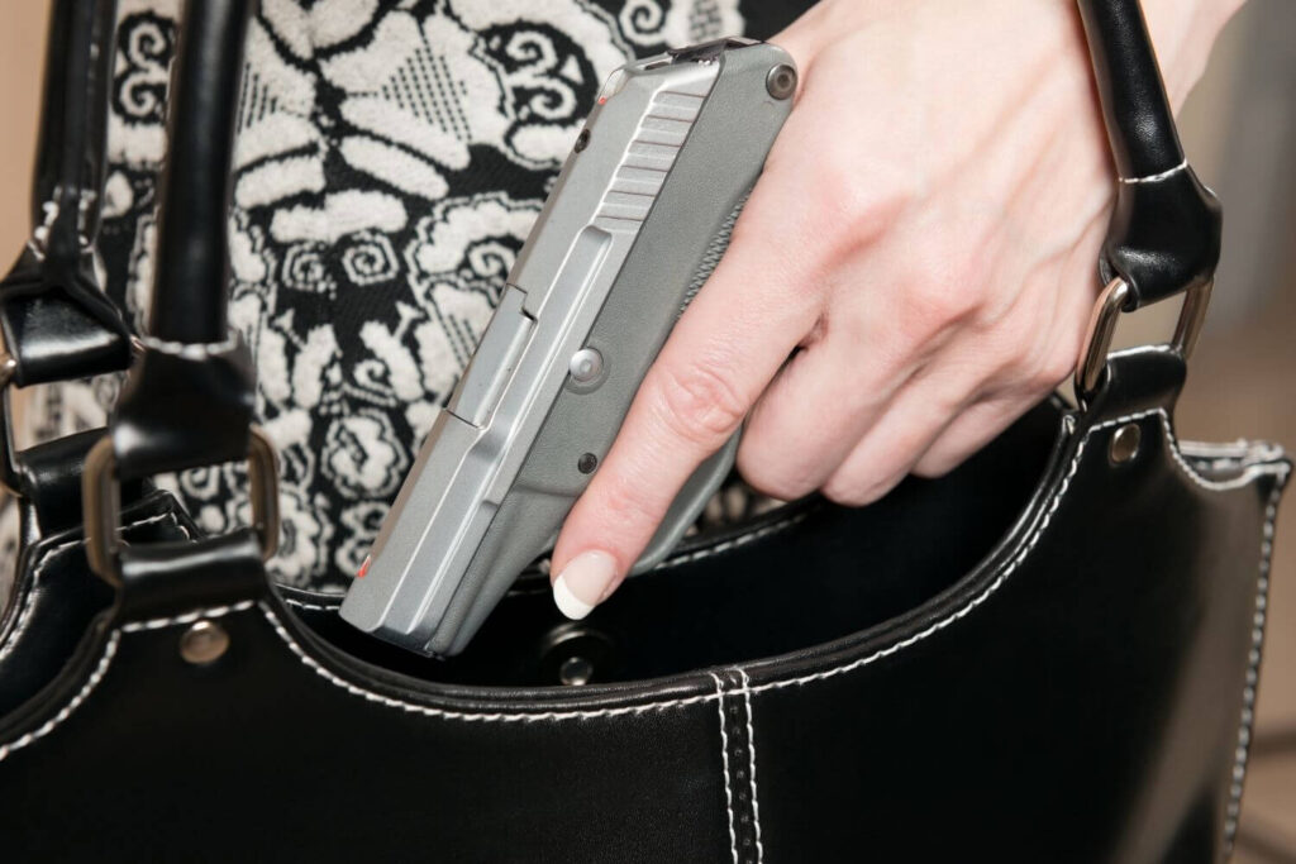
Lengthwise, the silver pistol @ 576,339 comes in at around 13 centimetres.
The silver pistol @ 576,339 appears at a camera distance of 33 centimetres.
